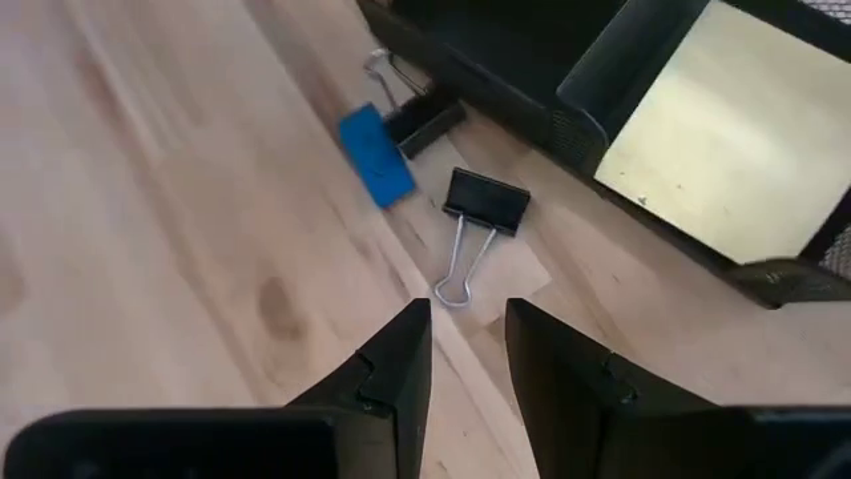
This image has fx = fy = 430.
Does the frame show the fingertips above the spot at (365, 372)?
Yes.
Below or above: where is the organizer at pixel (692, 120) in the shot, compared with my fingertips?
Above.
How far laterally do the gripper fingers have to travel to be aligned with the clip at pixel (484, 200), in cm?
Right: 1.1 cm.
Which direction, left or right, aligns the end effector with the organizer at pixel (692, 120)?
Right.
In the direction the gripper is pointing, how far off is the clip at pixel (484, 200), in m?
0.074 m.
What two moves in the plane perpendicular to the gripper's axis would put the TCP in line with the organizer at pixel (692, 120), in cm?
Right: 9.0 cm, up: 4.1 cm.
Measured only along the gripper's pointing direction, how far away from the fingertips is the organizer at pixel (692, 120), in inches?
3.0 in.
